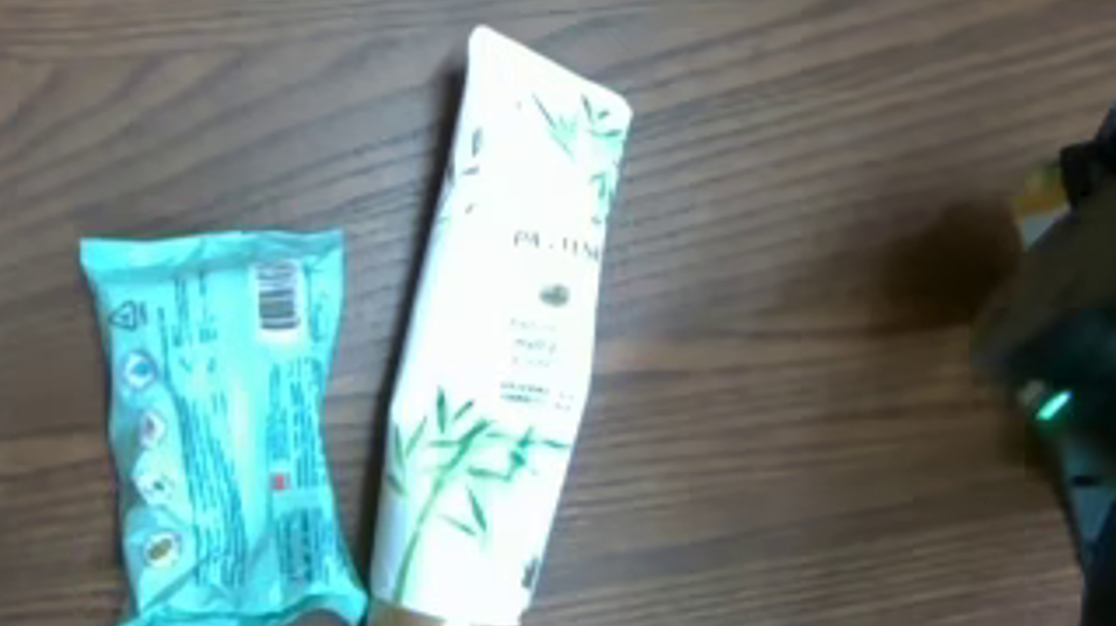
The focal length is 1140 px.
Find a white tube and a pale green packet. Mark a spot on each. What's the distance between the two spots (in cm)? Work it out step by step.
White tube: pixel (491, 382), depth ≈ 36.5 cm
Pale green packet: pixel (222, 306), depth ≈ 36.5 cm
Difference in the image plane ≈ 9.0 cm
Depth difference = 36.5 - 36.5 = 0.0 cm
Distance = √(difference in the image plane² + depth difference²) = √(9.0² + 0.0²) = 9.0 cm
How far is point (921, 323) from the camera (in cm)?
42.9
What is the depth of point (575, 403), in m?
0.363
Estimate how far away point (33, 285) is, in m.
0.379
